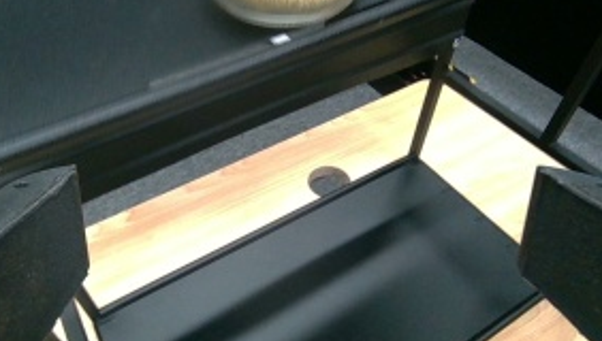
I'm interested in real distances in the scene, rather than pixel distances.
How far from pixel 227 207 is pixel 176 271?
9.4cm

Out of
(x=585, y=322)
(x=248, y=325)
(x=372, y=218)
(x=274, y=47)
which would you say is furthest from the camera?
(x=372, y=218)

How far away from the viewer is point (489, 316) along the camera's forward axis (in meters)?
0.415

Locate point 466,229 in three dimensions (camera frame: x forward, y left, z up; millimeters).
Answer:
(477, -162, -58)

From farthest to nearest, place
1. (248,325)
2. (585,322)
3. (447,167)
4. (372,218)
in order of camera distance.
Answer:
1. (447,167)
2. (372,218)
3. (248,325)
4. (585,322)

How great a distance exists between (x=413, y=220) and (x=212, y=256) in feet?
0.665

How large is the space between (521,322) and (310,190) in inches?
8.98

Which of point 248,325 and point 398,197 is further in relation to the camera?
point 398,197

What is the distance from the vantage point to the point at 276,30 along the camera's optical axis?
0.202 meters

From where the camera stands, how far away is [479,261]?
1.483ft

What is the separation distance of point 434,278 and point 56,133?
362 mm

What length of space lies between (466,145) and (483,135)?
3.3 centimetres

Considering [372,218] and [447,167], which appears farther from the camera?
[447,167]

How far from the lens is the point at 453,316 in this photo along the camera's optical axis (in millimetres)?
412

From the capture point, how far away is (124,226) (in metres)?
0.459

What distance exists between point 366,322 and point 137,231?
0.777 ft

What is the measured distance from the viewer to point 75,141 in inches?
6.66

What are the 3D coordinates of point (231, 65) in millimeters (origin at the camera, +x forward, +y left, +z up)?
(188, 29, 44)

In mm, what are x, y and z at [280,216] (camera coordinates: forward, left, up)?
(484, 22, -48)

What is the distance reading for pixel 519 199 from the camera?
1.694 ft

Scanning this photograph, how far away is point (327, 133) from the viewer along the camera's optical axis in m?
0.578

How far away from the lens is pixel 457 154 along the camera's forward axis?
22.03 inches

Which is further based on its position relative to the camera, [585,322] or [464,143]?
[464,143]
